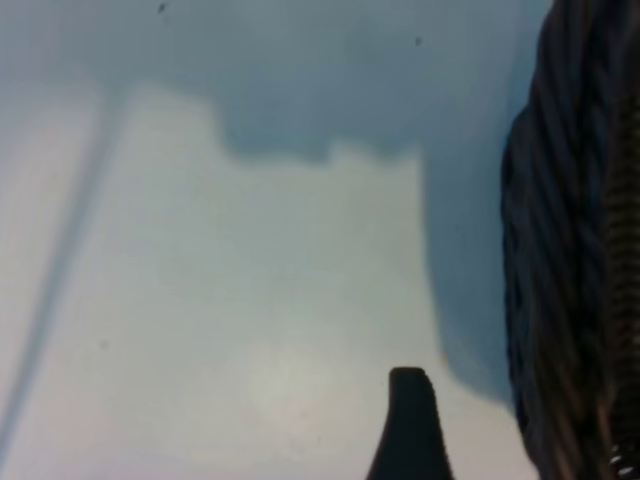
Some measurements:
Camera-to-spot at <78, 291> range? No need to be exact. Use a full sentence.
Judging by eye, the spot at <78, 291> is 8in from the camera.

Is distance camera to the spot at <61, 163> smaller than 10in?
Yes

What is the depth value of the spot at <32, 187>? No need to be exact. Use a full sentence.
Relative to the camera, the spot at <32, 187> sits at a depth of 7in.

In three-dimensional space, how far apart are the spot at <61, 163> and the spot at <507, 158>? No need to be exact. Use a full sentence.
Going straight from the spot at <61, 163> to the spot at <507, 158> covers 6in.

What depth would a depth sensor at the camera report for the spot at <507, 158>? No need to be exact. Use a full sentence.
Seen from the camera, the spot at <507, 158> lies at a depth of 7in.

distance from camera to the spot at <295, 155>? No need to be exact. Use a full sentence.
Measured from the camera, the spot at <295, 155> is 7in away.

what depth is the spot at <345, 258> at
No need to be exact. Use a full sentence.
The distance from the camera to the spot at <345, 258> comes out to 8in.

